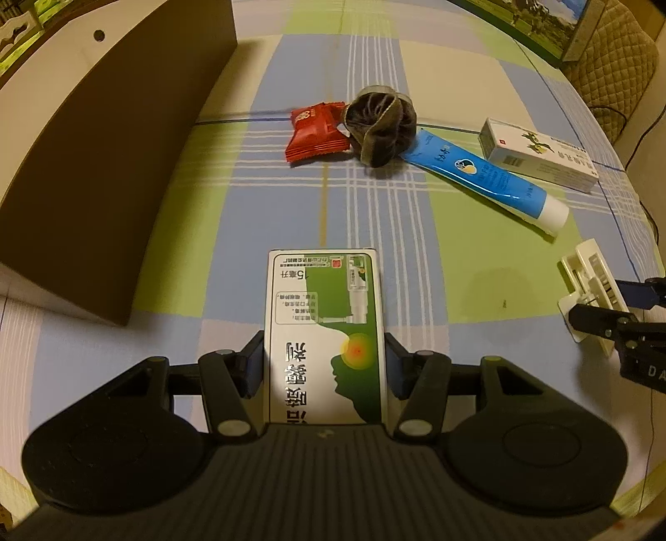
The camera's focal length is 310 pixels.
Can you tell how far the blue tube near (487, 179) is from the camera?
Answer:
around 20.7 cm
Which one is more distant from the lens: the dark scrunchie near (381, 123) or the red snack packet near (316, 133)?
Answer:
the red snack packet
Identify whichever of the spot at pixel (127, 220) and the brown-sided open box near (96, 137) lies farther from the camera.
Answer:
the spot at pixel (127, 220)
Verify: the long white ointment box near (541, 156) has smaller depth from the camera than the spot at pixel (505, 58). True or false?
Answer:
true
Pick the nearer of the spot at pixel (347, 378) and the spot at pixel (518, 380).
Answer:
the spot at pixel (518, 380)
